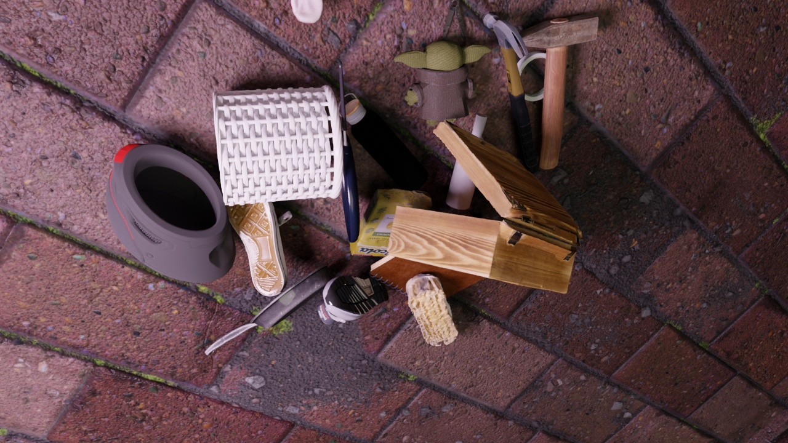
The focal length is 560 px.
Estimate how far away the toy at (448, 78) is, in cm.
102.3
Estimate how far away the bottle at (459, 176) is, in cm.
113.9
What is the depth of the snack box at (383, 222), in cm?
113.5
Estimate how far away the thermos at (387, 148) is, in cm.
105.7
